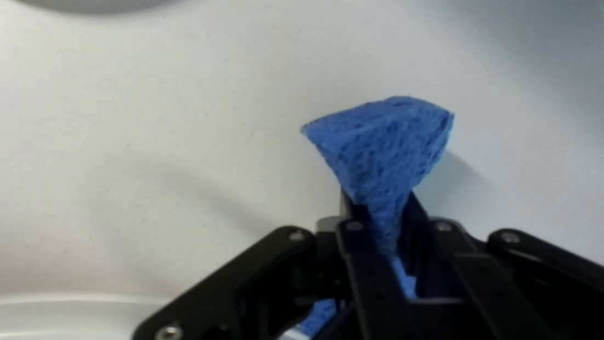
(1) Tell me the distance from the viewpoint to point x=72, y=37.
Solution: Roughly 16.4 centimeters
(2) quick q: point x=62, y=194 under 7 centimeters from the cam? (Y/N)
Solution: N
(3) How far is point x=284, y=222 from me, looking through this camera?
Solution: Roughly 18.3 centimeters
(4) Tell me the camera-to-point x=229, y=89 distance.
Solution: Roughly 17.8 centimeters
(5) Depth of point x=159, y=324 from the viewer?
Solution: Roughly 8.6 centimeters
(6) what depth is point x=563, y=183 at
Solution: Roughly 21.6 centimeters
